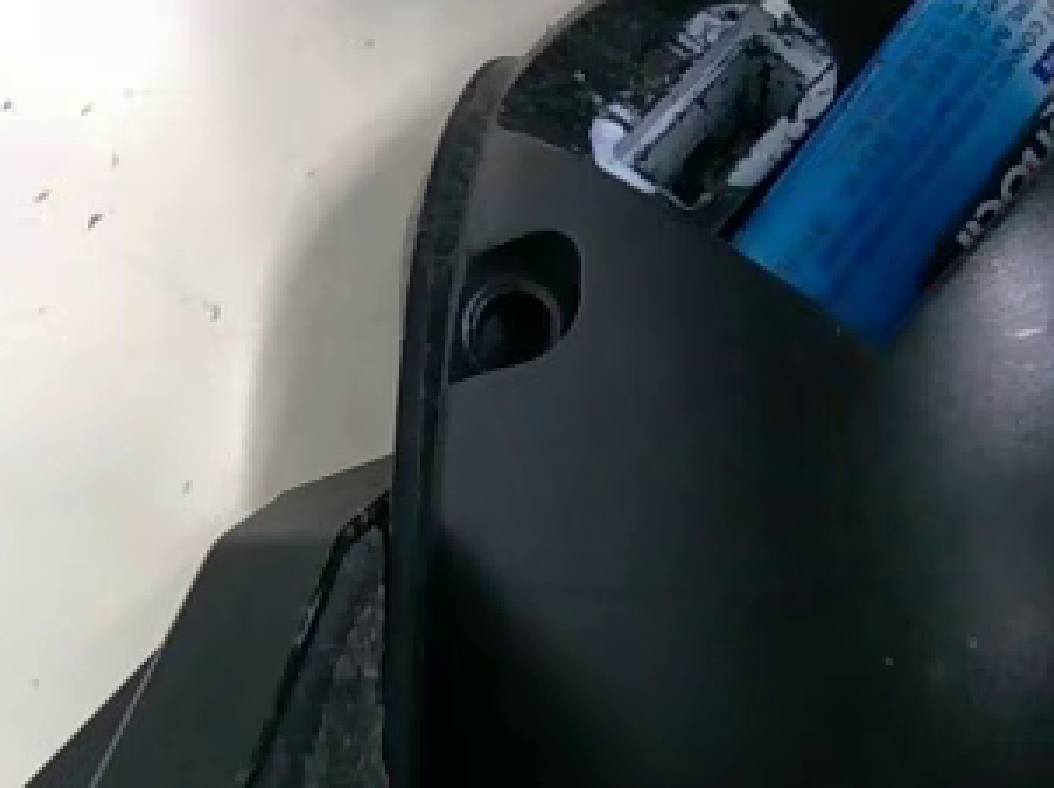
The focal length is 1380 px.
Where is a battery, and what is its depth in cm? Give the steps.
Position in the image: (1027, 26)
Edge pixels: (882, 42), (1037, 162)
Apparent size = sqrt((1037 - 882)^2 + (162 - 42)^2) = 196 px
Real size ≈ 1.2 cm
Depth = focal length * real size / apparent size = 1380 * 1.2 / 196 = 8.4 cm
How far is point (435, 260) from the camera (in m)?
0.088
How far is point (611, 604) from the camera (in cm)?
7.8
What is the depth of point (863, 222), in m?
0.083
